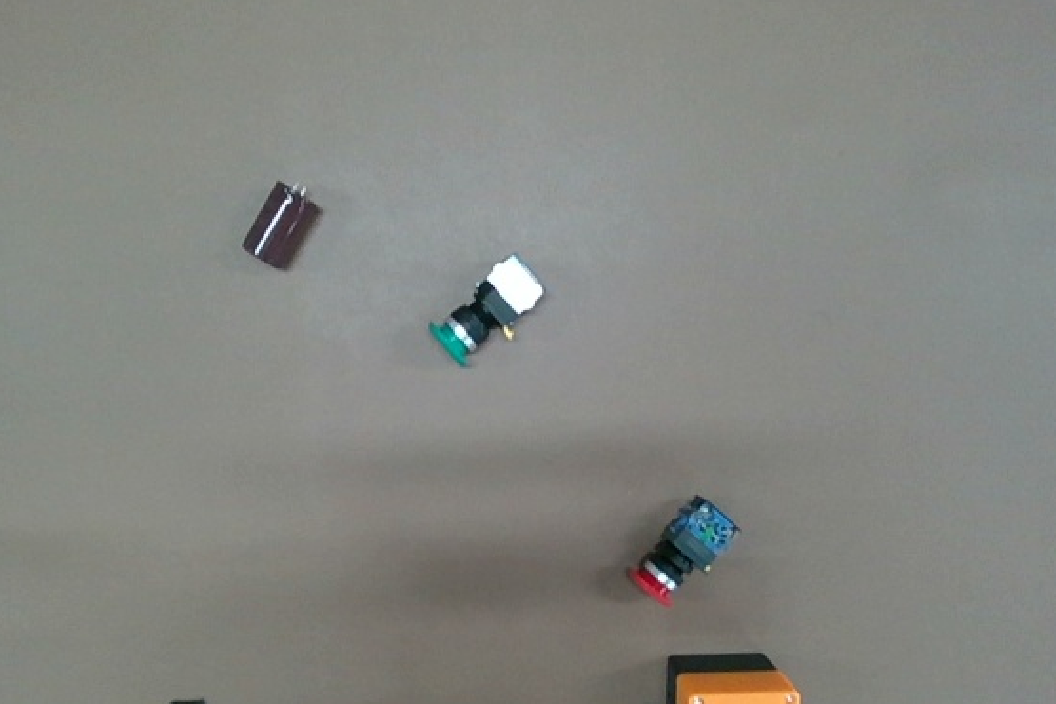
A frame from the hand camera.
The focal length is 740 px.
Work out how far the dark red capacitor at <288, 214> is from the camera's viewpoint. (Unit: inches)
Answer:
about 19.3 inches
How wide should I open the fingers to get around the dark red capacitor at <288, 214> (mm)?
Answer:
about 32 millimeters
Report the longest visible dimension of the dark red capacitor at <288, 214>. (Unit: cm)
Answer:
about 5.4 centimeters
